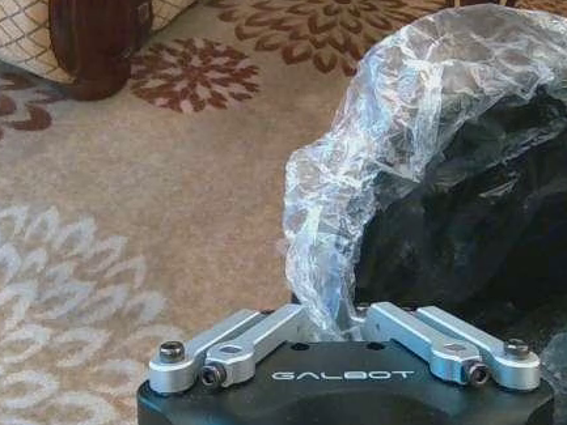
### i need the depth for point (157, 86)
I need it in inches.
33.2 in.

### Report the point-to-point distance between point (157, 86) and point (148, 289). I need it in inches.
15.4 in.

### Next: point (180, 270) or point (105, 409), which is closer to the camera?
Point (105, 409).

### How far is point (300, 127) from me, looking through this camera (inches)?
31.7 in.

